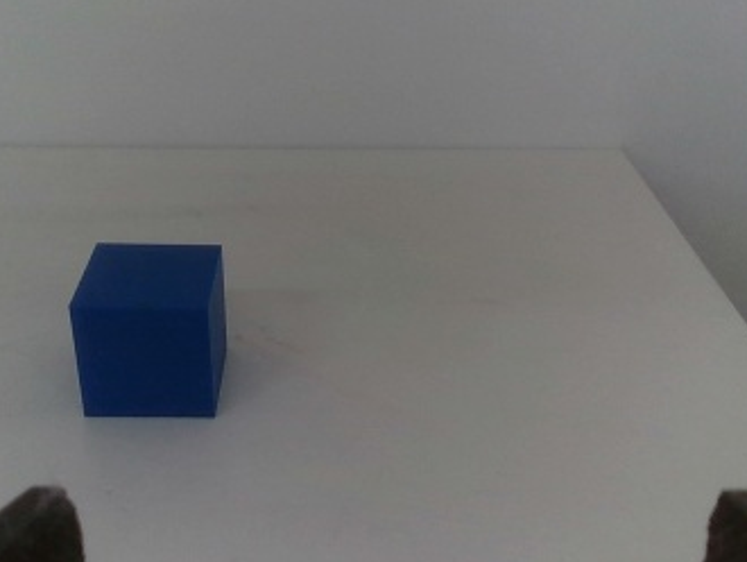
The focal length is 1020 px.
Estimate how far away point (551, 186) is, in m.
0.621
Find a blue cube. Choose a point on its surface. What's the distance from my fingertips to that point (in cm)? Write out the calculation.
Where the fingertips would meet: pixel (402, 554), depth ≈ 11.9 cm
Blue cube: pixel (148, 331), depth ≈ 38.6 cm
Ahead = object depth − fingertip depth = 38.6 − 11.9 = 26.7 cm
Right of the fingertips ≈ -8.1 cm
Down from the fingertips ≈ -1.2 cm
Distance = √(ahead² + right² + down²) = √(26.7² + (-8.1)² + (-1.2)²) = 27.9 cm
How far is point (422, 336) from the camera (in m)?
0.467
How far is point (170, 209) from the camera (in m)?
0.575
